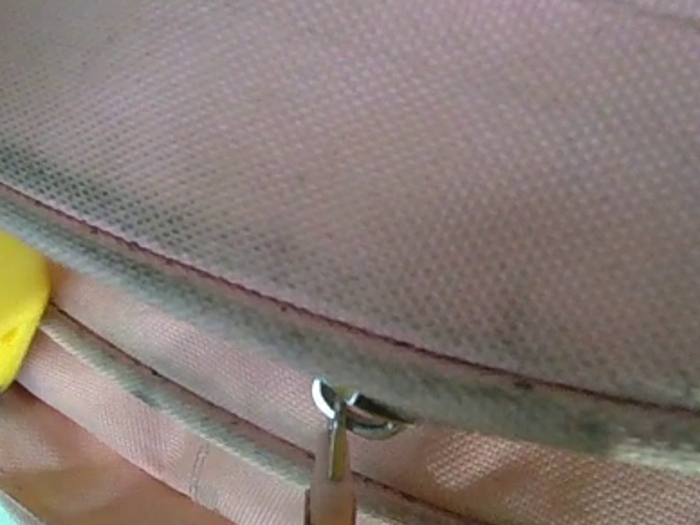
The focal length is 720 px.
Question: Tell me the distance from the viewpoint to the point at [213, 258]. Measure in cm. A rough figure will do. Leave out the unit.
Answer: 8

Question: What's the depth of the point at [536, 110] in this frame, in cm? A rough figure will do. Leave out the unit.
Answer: 7

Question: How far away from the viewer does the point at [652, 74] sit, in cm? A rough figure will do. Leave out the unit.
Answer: 7

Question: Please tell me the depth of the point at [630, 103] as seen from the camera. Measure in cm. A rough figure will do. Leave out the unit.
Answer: 7

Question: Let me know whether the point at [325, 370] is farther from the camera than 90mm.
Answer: no

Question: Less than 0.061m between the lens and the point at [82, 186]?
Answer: no

